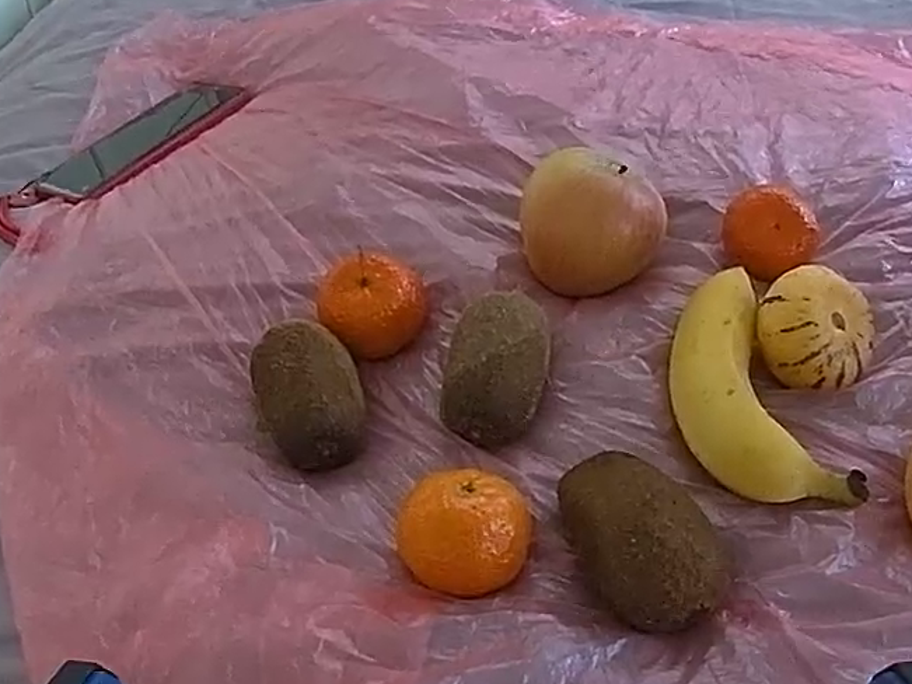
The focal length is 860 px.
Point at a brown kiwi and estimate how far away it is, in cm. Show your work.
Location: (650, 552)
Edges: (584, 577), (698, 503)
Size in pixels = sqrt((698 - 584)^2 + (577 - 503)^2) = 136 px
Actual size: about 4.4 cm
Depth = focal length * actual size / size in pixels = 860 * 4.4 / 136 = 27.8 cm
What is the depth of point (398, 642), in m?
0.256
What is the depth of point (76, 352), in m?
0.366
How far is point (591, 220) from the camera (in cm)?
36.8
